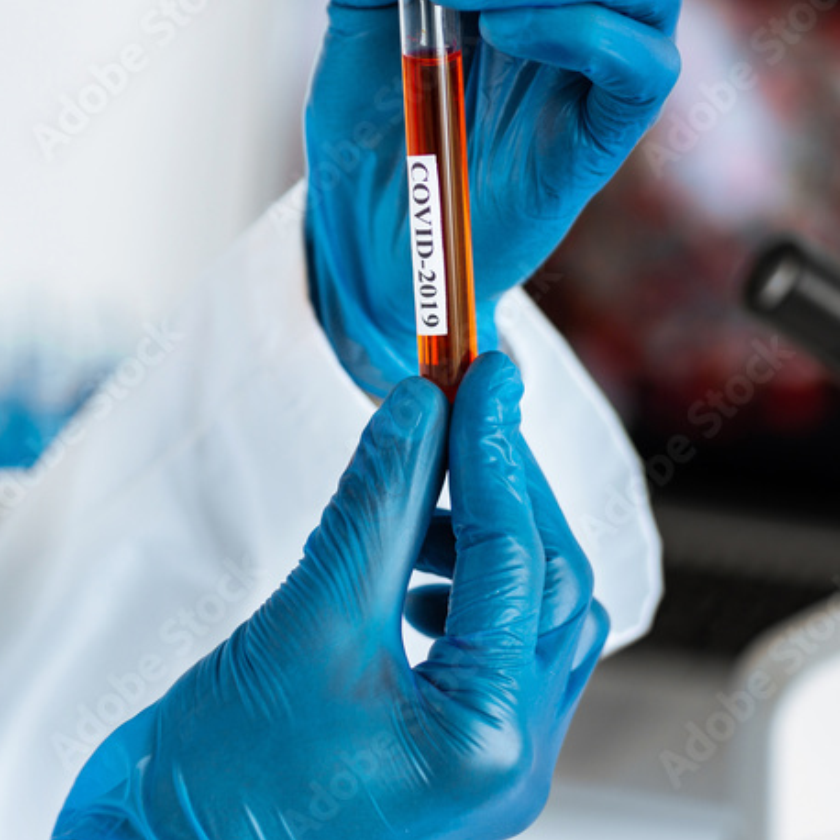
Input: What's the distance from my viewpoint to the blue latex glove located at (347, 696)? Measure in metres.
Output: From where the picture was taken, the blue latex glove located at (347, 696) is about 0.495 metres away.
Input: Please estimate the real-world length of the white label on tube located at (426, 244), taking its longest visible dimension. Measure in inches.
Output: Measured end to end, the white label on tube located at (426, 244) is approximately 1.6 inches.
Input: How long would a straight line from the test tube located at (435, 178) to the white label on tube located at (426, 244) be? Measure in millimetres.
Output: In the real scene, the test tube located at (435, 178) and the white label on tube located at (426, 244) are separated by 15 millimetres, point to point.
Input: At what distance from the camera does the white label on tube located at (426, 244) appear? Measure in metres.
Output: From the lens, the white label on tube located at (426, 244) is about 0.513 metres away.
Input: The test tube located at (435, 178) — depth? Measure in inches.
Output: The test tube located at (435, 178) has a depth from the camera of 20.3 inches.
